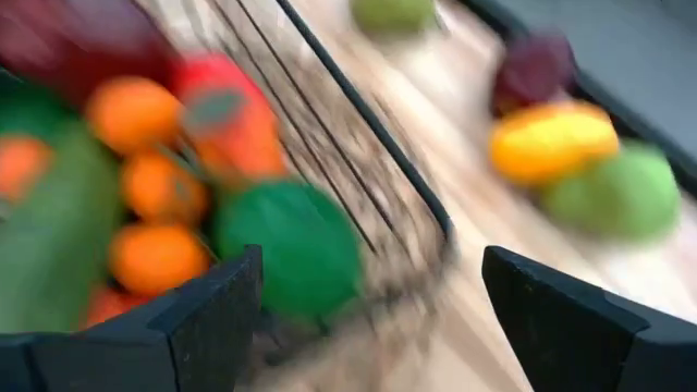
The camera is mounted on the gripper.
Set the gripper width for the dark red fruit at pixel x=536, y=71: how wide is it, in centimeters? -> 6.7 centimeters.
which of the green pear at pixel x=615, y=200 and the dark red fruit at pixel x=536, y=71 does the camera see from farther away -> The dark red fruit.
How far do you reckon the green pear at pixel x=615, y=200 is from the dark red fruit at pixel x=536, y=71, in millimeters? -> 124 millimeters.
